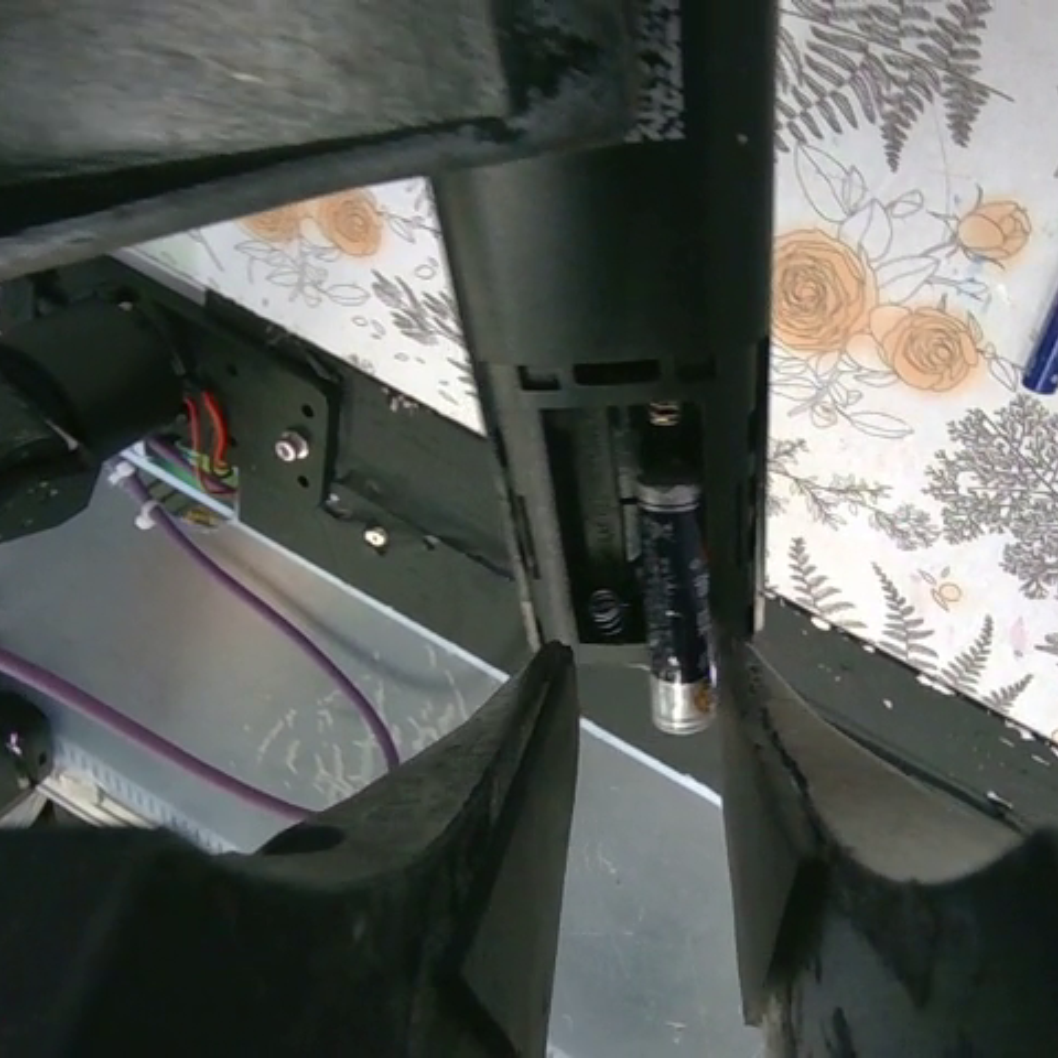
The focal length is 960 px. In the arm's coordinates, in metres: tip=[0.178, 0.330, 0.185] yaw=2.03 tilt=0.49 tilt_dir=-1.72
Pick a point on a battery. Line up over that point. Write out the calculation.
Battery: at (677, 616)
Going straight down, the gripper lands at: (651, 646)
Error right in the image ≈ 0.004 m
Error up in the image ≈ 0.007 m
Image right, in the arm's axes = (cos(yaw), sin(yaw)) = (cos(2.03), sin(2.03)) = (-0.443, 0.896)
Image up, in the arm's axes = (-sin(yaw), cos(yaw)) = (-0.896, -0.443)
Move = error right × image right + error up × image up = 0.004 × (-0.443, 0.896) + 0.007 × (-0.896, -0.443) = (-0.008, 0.000) m
New position = tip + move = (0.178, 0.330) + (-0.008, 0.000) = (0.170, 0.330) m
Length of the move = √((-0.008)² + 0.000²) = 0.008 m
Lined up before moving (within 0.02 m)? 0.008 < 0.02, so yes
